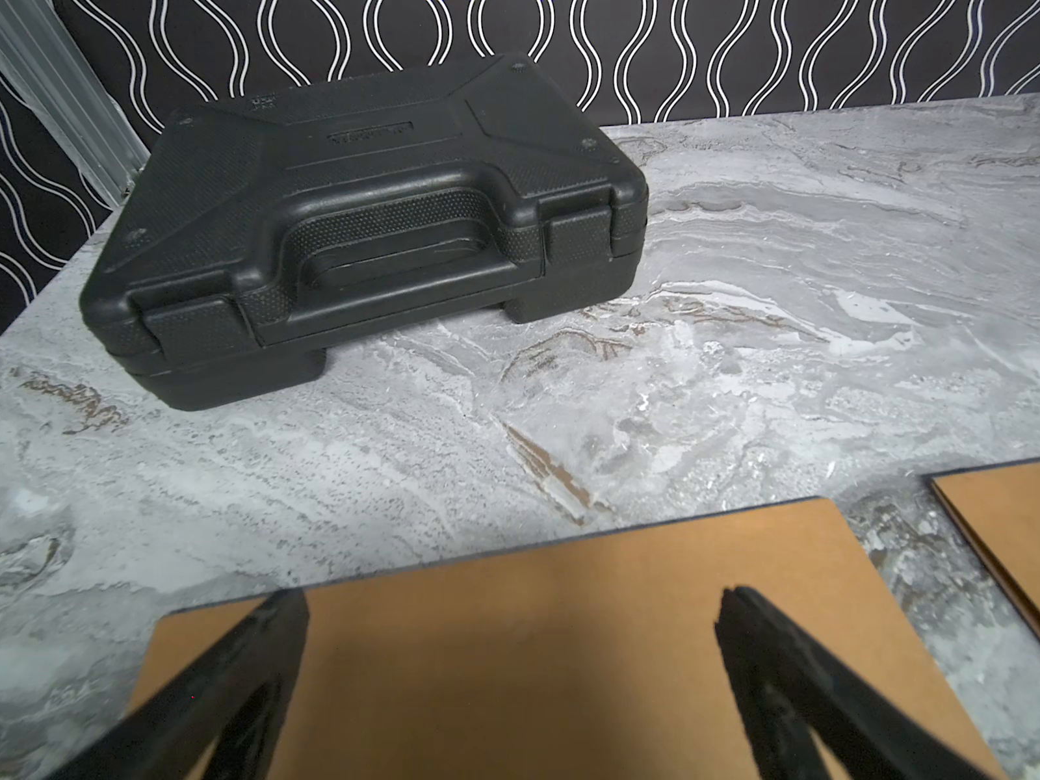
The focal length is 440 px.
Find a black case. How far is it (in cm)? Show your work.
Position in the image: (334, 212)
Edges: (83, 288), (615, 145)
Apparent size = √((615 - 83)² + (288 - 145)²) = 551 px
True size ≈ 21.7 cm
Distance = focal length · true size / apparent size = 440 · 21.7 / 551 = 17.3 cm
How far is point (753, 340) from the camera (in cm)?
21.2
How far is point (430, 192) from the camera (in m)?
0.196
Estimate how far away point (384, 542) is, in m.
0.159
